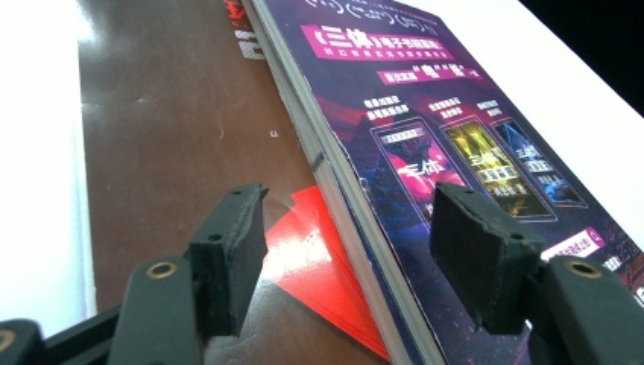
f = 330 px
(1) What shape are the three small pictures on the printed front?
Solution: They are upright rectangles.
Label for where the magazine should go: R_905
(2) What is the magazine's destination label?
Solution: R_905
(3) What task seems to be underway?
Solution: Possibly gripping the printed magazine or book
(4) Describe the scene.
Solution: A dark two-fingered gripper is positioned over a glossy brown surface. Between and beyond its fingers is a stack of printed material with a dark purple front showing Chinese text and three small pictures. Bright red items lie on the surface beside it, and there are white areas on both sides.
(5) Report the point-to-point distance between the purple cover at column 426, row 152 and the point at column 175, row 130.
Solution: Approximately 10.2 centimetres
